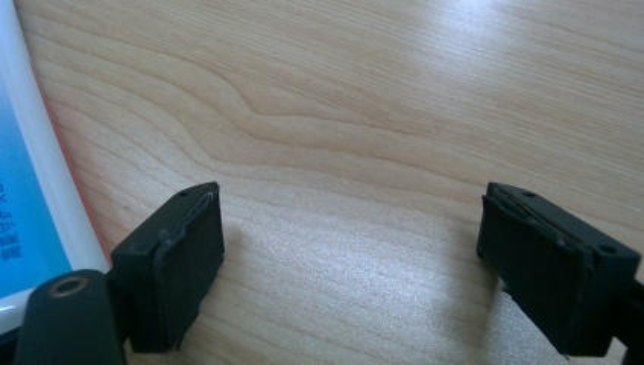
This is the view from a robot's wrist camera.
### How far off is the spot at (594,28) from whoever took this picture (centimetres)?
15.3 centimetres

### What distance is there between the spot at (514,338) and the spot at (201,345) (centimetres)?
8.8 centimetres

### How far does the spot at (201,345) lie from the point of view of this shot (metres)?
0.092 metres

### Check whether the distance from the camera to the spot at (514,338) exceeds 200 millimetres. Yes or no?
No

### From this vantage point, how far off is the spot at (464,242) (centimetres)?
10.5 centimetres

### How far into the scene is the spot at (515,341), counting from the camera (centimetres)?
9.2 centimetres

